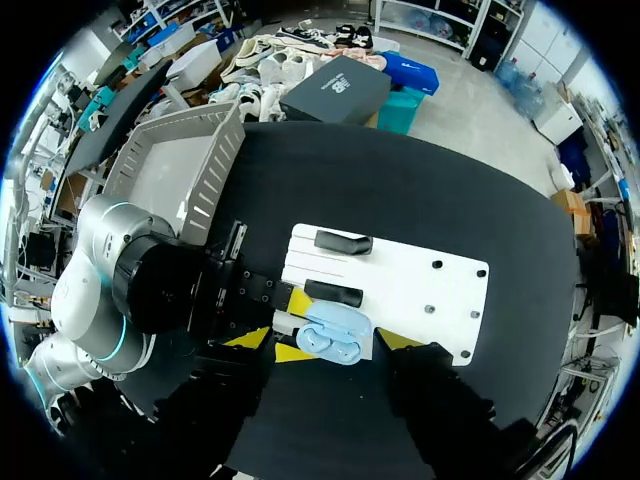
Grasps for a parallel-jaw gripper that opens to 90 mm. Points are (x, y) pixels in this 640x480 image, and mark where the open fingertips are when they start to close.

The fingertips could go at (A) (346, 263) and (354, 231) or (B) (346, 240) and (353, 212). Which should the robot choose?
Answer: A

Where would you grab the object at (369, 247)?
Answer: [[339, 262], [345, 230]]

